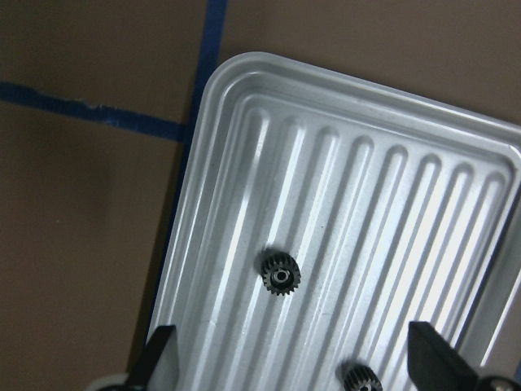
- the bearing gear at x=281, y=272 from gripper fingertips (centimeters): 5.0
